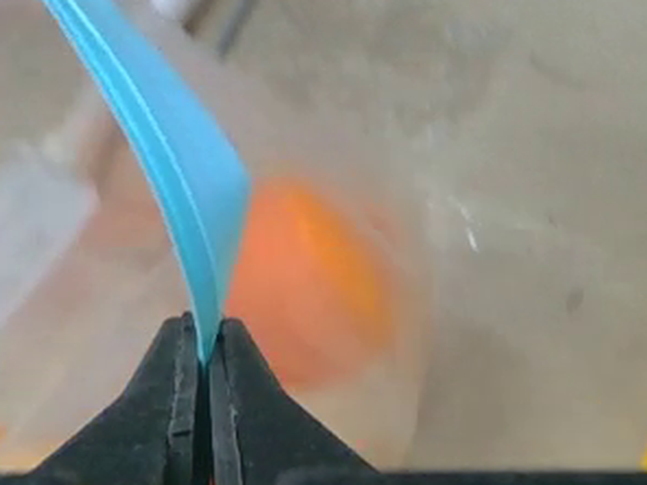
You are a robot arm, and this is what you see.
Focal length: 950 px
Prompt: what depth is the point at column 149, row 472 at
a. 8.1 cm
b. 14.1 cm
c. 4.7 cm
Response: a

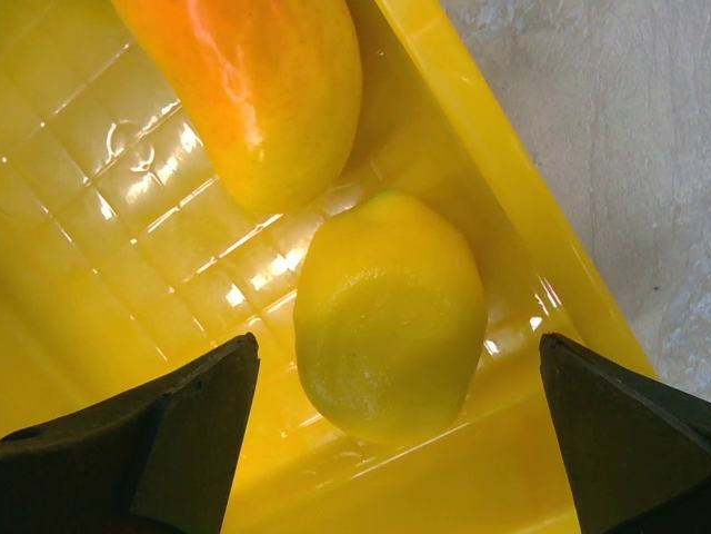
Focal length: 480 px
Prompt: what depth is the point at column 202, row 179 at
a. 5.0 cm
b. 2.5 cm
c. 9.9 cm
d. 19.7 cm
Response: d

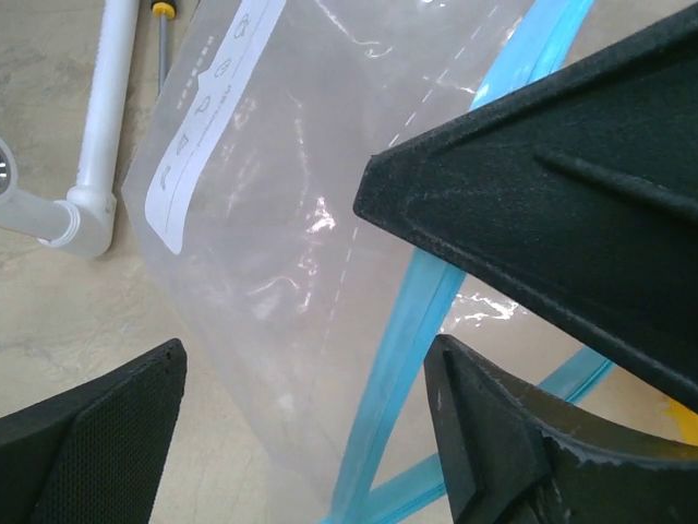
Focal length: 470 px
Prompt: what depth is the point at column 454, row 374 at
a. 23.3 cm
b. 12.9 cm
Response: b

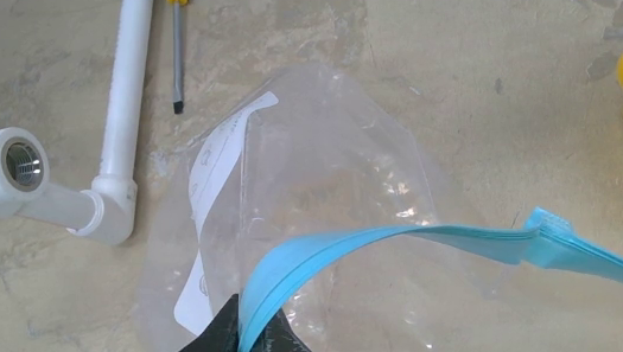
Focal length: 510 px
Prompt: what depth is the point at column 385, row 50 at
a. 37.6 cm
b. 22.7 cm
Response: a

